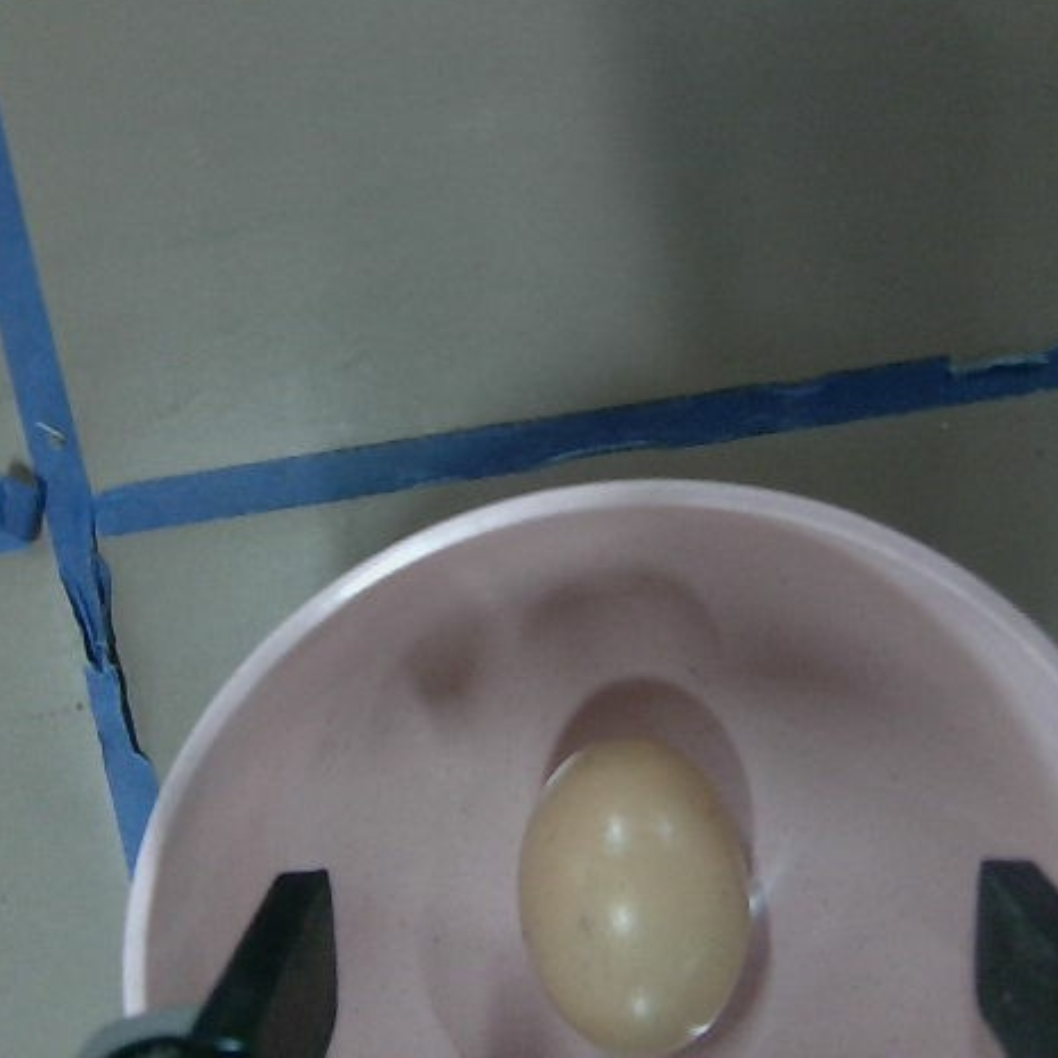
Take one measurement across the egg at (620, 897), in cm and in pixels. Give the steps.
Physical size ≈ 4.1 cm
Endpoints: (521, 897), (750, 897)
Size in the image = 750 - 521 = 229 px
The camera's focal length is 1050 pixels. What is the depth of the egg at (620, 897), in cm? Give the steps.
Depth = focal length × physical size / size in the image = 1050 × 4.1 / 229 = 18.8 cm
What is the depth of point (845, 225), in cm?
20.0
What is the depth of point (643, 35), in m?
0.194
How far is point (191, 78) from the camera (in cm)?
19.4
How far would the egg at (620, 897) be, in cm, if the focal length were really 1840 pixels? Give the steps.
Depth = focal length × physical size / size in the image = 1840 × 4.1 / 229 = 32.9 cm
